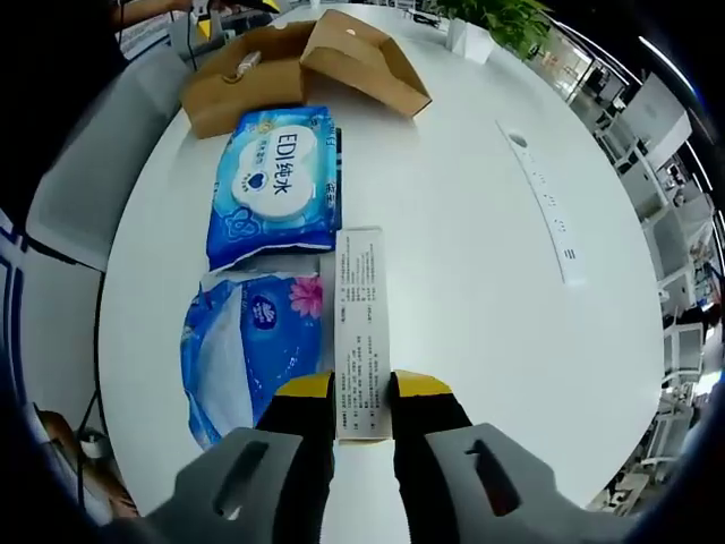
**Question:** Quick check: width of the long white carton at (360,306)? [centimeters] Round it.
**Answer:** ~3 centimeters

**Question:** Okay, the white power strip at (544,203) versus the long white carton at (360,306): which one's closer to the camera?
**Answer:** The long white carton

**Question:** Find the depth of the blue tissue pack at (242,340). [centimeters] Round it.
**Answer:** ~12 centimeters

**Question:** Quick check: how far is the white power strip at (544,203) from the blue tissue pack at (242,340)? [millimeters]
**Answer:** ~373 millimeters

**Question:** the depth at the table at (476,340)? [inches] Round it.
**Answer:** ~7 inches

